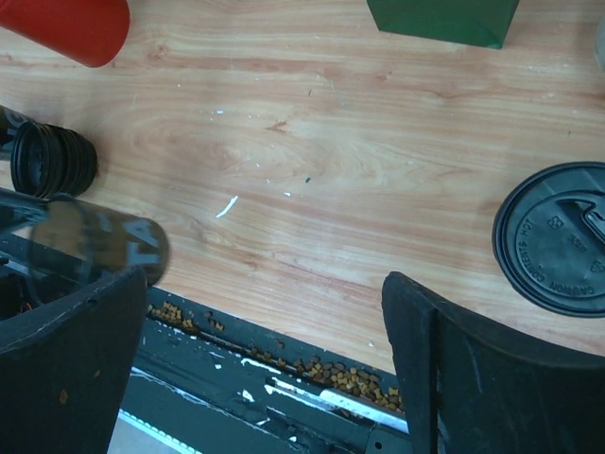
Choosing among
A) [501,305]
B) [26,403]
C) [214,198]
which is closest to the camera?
[26,403]

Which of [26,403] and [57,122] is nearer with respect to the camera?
[26,403]

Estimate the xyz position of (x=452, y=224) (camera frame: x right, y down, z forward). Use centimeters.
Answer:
(12.7, -0.2, 35.2)

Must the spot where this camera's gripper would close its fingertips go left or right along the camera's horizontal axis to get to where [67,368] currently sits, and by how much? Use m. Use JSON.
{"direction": "left", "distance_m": 0.040}

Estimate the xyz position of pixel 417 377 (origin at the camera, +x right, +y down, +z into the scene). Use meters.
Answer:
(0.030, 0.040, 0.109)

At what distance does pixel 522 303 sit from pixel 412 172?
138 millimetres

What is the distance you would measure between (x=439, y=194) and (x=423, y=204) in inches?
0.60

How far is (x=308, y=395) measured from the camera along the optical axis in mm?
396

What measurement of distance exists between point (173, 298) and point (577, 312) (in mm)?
394

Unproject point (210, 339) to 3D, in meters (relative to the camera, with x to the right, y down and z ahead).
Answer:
(-0.103, 0.125, 0.448)

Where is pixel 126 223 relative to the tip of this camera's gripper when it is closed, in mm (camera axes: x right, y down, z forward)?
(-125, -20, 165)

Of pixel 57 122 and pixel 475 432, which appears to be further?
pixel 57 122

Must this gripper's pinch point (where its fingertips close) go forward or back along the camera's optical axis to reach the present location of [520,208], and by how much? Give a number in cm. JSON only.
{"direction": "forward", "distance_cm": 9.3}

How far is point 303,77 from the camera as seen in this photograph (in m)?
0.41

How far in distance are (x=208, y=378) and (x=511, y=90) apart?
1.314 feet

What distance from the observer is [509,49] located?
34.2cm

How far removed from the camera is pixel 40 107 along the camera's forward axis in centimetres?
55.9

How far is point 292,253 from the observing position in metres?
0.41

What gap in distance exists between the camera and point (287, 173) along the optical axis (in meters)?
0.41

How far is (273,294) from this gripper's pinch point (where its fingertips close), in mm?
267

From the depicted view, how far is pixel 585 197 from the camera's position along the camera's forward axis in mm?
231

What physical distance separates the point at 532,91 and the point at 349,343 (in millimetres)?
264

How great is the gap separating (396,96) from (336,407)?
0.30m

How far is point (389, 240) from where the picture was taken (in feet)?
1.22

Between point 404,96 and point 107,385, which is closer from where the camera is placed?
point 107,385

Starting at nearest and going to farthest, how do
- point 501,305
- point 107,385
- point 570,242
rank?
point 107,385 → point 570,242 → point 501,305

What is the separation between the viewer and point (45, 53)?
1.835ft
